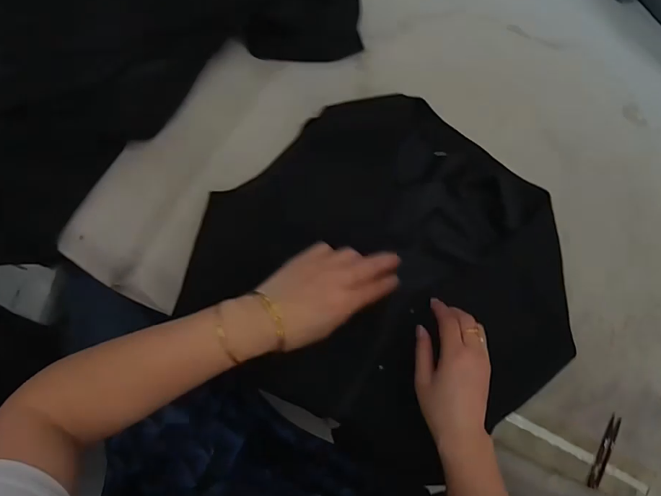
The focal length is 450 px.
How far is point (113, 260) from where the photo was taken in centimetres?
44.2

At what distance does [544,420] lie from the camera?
1.507 ft

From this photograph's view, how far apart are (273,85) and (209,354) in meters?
0.321

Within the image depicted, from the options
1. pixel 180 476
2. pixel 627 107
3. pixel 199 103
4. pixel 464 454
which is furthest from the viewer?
pixel 627 107

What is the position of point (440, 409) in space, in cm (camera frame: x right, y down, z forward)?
(10.1, 14.5, 37.3)

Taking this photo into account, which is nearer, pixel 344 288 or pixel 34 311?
pixel 344 288

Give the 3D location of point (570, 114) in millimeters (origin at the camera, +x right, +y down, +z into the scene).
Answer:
(364, -206, 580)

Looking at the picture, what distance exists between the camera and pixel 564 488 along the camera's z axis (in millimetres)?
448

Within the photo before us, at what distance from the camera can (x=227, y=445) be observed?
475 mm

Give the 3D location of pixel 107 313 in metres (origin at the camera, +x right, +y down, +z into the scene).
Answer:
(-0.287, 0.082, 0.516)

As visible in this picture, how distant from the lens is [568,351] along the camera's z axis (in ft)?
1.500

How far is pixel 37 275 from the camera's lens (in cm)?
50.5

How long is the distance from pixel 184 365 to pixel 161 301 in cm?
12.9

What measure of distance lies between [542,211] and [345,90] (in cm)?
28.0

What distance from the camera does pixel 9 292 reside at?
0.492 metres

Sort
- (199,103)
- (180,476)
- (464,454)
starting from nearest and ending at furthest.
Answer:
1. (464,454)
2. (180,476)
3. (199,103)

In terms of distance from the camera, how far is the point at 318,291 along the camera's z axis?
386mm

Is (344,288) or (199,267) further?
(199,267)

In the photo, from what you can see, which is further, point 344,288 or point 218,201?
point 218,201

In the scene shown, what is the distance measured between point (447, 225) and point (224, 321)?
0.267 m

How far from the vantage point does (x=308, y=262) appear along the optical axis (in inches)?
16.01

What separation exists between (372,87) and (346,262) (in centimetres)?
24.5

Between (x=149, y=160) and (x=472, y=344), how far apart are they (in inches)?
15.45
